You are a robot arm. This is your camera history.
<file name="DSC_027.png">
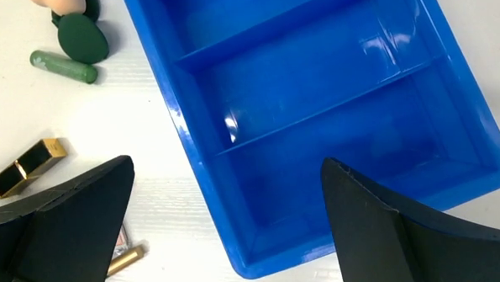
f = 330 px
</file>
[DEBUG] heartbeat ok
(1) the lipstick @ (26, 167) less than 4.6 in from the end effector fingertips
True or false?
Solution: False.
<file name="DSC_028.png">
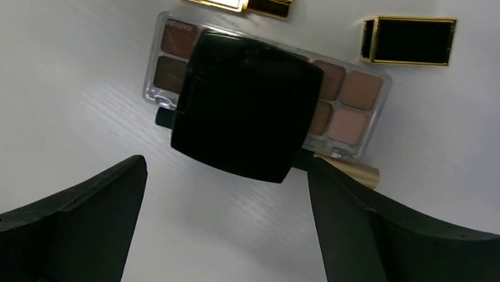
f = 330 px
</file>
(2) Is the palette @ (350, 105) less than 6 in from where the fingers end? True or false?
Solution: True.
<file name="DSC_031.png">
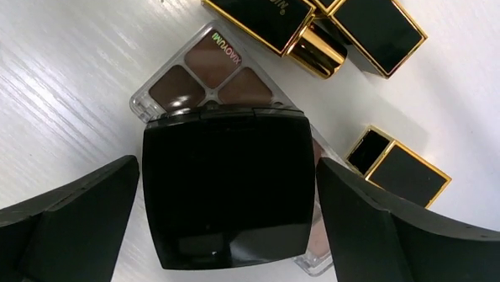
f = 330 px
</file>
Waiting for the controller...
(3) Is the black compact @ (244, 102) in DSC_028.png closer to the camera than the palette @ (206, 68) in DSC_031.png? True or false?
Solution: False.
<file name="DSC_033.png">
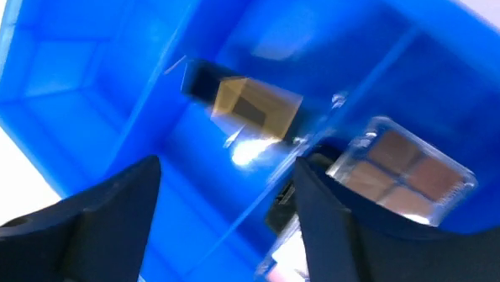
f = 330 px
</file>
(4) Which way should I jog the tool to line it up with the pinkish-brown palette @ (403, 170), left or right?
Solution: Right.
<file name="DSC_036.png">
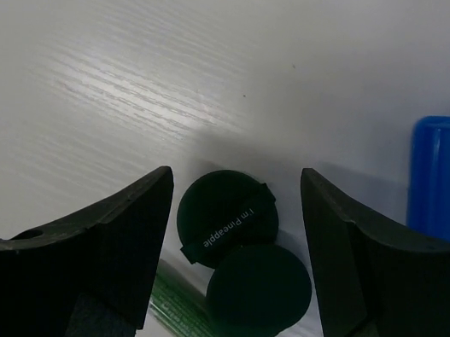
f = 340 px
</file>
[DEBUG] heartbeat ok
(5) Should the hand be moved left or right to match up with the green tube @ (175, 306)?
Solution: Left.
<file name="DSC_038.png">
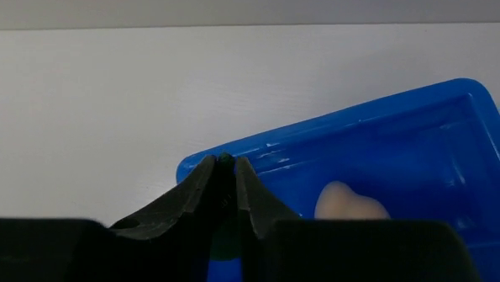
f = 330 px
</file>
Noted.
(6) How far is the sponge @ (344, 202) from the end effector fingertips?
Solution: 5.1 in.
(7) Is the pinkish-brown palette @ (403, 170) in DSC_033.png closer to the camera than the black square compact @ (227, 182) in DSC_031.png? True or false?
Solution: False.
